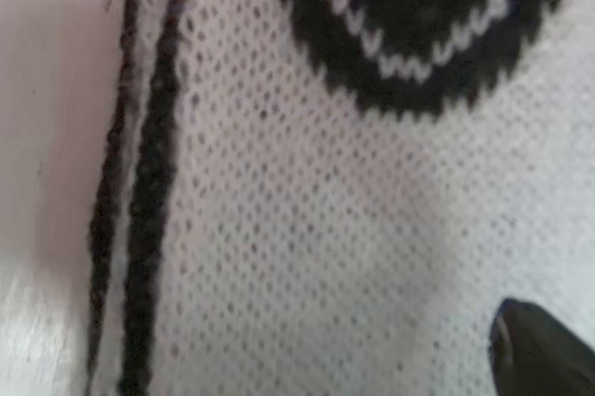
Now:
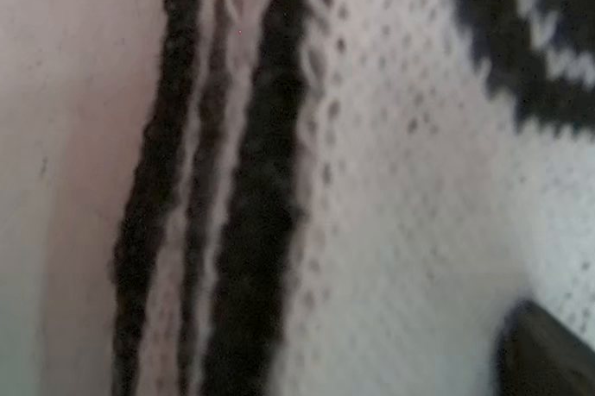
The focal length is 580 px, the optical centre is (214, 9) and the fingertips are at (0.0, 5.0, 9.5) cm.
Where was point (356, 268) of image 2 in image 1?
[218, 214]
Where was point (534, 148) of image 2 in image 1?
[379, 130]
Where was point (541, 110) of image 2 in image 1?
[381, 100]
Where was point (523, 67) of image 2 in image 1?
[358, 70]
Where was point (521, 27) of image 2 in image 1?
[353, 41]
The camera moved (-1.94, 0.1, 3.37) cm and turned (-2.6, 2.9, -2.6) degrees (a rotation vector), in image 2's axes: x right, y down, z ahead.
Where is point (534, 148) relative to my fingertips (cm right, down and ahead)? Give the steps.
Match in image 1: (379, 130)
Lens distortion: small
Without the rotation = (379, 130) rotated by (2.6, -2.9, 2.6) degrees = (342, 108)
Shift in x = 342 - 534 = -192 px
Pixels from centre = 342 - 214 = 128 px
Depth = (focal length · move right - pixels from centre · move ahead) / shift = (580 · (-1.94) - 128 · 3.37) / (-192) = (-1125.2 - 431.36) / (-192) = -1556.56 / (-192) = 8.1 cm
Right of the camera = (x - centre x) · depth / focal length = (534 - 214) · 8.1 / 580 = 4.5 cm
Down from the camera = (y - centre y) · depth / focal length = (148 - 9) · 8.1 / 580 = 1.9 cm
From the fingertips = (right, down, depth) - fingertips = (4.5, 1.9, 8.1) - (0.0, 5.0, 9.5) = (4.5, -3.1, -1.4) cm
Is that point where the fingertips would close? no
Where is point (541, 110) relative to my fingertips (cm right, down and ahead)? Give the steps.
Match in image 1: (381, 100)
Lens distortion: small
Without the rotation = (381, 100) rotated by (2.6, -2.9, 2.6) degrees = (345, 79)
Shift in x = 345 - 541 = -196 px
Pixels from centre = 345 - 214 = 131 px
Depth = (focal length · move right - pixels from centre · move ahead) / shift = (580 · (-1.94) - 131 · 3.37) / (-196) = (-1125.2 - 441.47) / (-196) = -1566.67 / (-196) = 8.0 cm
Right of the camera = (x - centre x) · depth / focal length = (541 - 214) · 8.0 / 580 = 4.5 cm
Down from the camera = (y - centre y) · depth / focal length = (110 - 9) · 8.0 / 580 = 1.4 cm
From the fingertips = (right, down, depth) - fingertips = (4.5, 1.4, 8.0) - (0.0, 5.0, 9.5) = (4.5, -3.6, -1.5) cm
Is that point where the fingertips would close? no
